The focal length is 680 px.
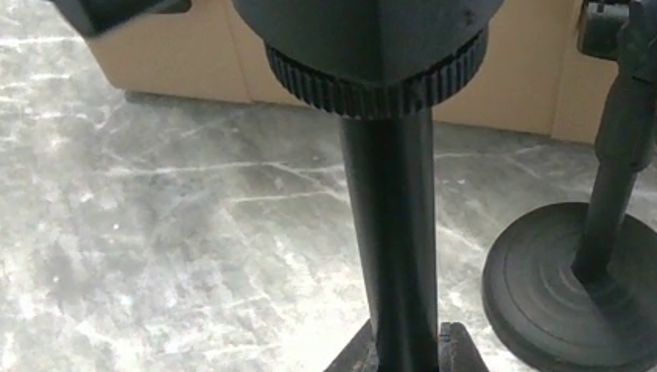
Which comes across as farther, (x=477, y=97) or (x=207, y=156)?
(x=207, y=156)

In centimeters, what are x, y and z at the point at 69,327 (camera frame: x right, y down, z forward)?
(-13.7, 7.7, 38.4)

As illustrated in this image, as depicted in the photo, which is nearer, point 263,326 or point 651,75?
point 651,75

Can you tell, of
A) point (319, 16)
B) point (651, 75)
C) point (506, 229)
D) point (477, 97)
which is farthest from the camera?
point (477, 97)

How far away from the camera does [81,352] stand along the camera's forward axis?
372 millimetres

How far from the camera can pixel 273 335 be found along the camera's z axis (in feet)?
1.19

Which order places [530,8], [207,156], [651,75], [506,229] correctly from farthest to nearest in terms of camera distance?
[207,156] > [506,229] > [530,8] > [651,75]

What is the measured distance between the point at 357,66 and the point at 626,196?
0.25 metres

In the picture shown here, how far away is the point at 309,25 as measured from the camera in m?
0.06

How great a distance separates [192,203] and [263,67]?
9.6cm

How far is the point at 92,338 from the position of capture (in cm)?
37.7

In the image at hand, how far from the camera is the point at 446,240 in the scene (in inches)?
15.28

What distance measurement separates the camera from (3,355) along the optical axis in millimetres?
378

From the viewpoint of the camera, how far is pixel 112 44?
46.5 cm

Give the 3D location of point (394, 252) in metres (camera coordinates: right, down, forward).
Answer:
(0.009, 0.009, 0.087)

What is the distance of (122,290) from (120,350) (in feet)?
0.13

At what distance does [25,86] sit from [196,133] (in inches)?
5.62

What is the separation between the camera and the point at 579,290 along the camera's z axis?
33.2 cm

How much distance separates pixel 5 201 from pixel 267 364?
0.21 metres

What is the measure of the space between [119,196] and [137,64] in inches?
3.54

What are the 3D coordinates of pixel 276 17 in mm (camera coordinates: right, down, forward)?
(-4, -15, 66)

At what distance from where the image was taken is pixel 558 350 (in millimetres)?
318

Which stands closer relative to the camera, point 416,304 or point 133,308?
point 416,304
